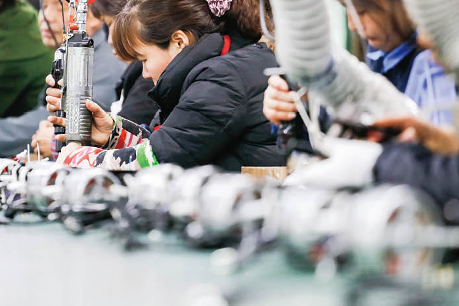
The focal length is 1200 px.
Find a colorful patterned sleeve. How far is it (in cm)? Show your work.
Position in the image: (117, 150)
Edges: (60, 162), (150, 142)
Span in pixels = √((150 - 60)² + (162 - 142)²) = 92 px
True span ≈ 20.6 cm
Distance from the camera = focal length × true span / span in pixels = 1200 × 20.6 / 92 = 268.7 cm
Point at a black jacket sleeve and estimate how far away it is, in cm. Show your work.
Position in the image: (203, 118)
Edges: (163, 163), (238, 74)
Span in pixels = √((238 - 163)² + (163 - 74)²) = 116 px
True span ≈ 26.1 cm
Distance from the camera = focal length × true span / span in pixels = 1200 × 26.1 / 116 = 270.0 cm
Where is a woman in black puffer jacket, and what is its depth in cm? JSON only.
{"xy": [186, 83], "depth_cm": 278.9}
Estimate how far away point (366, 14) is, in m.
2.224
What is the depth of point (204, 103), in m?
2.699
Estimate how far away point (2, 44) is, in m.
4.005
